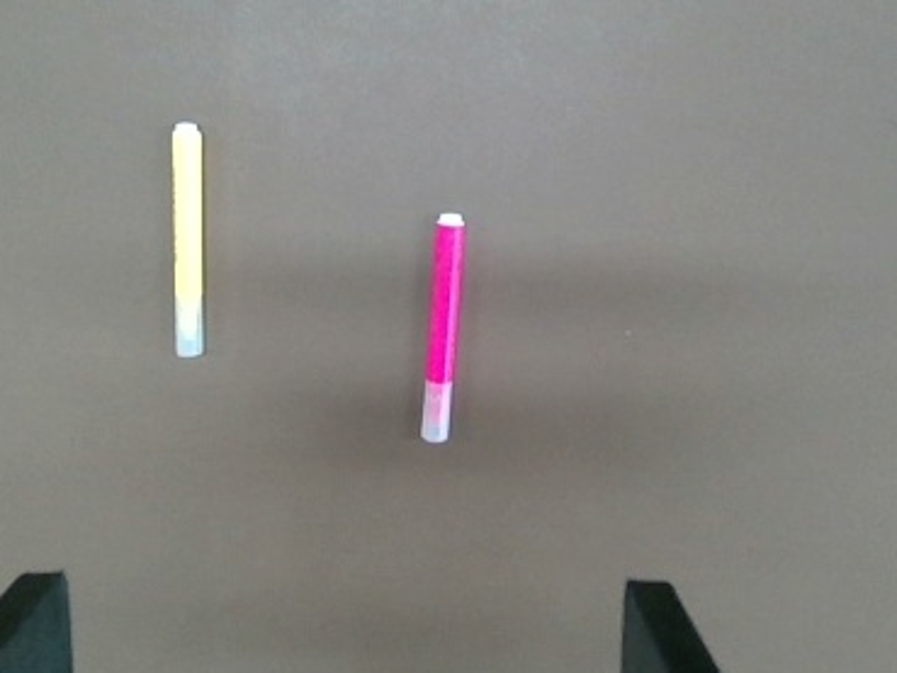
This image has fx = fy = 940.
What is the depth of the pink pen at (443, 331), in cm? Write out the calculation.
Physical size ≈ 13.3 cm
Edges: (435, 441), (452, 213)
Apparent size = √((452 − 435)² + (441 − 213)²) = 229 px
Distance from the camera = focal length × physical size ÷ apparent size = 940 × 13.3 ÷ 229 = 54.6 cm
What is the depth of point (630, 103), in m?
0.53
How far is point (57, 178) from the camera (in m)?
0.54
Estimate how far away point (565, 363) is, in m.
0.55
